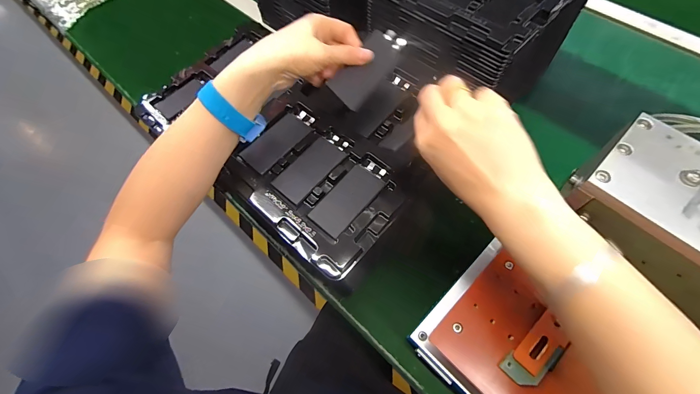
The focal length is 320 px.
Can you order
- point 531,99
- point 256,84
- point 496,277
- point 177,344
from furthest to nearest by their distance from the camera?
point 177,344 > point 531,99 > point 496,277 > point 256,84

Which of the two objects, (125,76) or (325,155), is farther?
(125,76)

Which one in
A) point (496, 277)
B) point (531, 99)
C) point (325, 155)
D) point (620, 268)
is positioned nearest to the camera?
point (620, 268)

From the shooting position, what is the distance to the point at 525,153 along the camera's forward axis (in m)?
0.221

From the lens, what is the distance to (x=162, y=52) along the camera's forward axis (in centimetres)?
82.3

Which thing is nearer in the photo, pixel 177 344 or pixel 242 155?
pixel 242 155

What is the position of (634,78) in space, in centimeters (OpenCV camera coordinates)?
(50.5, -21.0, 57.1)

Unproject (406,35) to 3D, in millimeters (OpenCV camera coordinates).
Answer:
(77, -219, 438)

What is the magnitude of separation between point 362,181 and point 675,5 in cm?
77.2

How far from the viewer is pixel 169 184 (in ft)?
1.034

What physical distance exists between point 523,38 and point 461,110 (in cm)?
20.9

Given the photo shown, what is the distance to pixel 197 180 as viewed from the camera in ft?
1.089

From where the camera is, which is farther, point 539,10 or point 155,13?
point 155,13

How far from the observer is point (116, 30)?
2.505ft

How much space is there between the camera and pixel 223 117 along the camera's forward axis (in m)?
0.306

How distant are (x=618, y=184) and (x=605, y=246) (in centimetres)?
5.3

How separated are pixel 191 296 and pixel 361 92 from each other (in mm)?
638

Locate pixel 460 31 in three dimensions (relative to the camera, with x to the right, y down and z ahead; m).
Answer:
(0.131, -0.197, 0.383)

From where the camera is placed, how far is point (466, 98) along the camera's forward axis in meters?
0.233

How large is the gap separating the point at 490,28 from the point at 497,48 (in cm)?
2.5

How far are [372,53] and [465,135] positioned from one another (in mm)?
174

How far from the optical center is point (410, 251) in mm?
434

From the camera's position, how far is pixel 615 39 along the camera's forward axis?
581 mm
